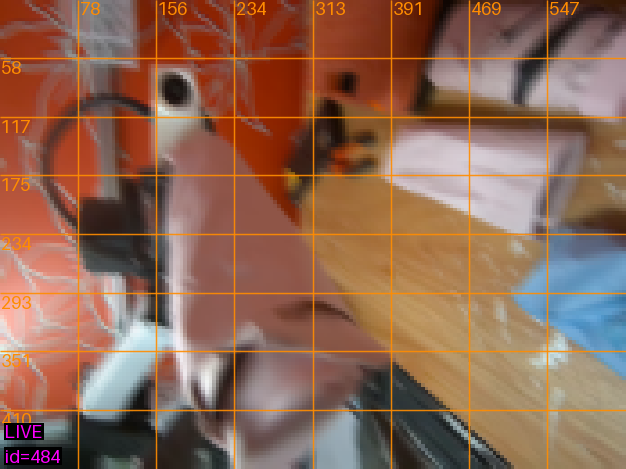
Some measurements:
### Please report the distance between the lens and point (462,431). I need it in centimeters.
Roughly 36 cm.

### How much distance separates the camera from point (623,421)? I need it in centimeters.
24 cm, roughly.

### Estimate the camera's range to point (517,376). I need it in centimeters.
That's 30 cm.

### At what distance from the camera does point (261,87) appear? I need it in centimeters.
It's roughly 73 cm from the lens.

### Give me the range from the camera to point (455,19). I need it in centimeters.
Somewhere near 31 cm.

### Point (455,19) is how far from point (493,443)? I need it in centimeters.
Around 38 cm.

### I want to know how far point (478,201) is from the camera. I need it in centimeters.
30 cm.

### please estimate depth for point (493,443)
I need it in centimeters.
33 cm.

